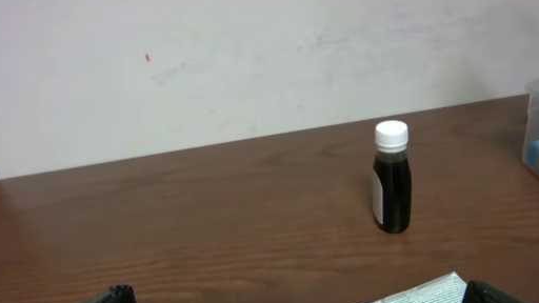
For a 9 centimetres opening, is the bottle @ x=392, y=182 narrow enough? Reply YES or NO.
YES

Can you tell how far the bottle @ x=392, y=182 is from the camera, in centimeters?
32.9 centimetres

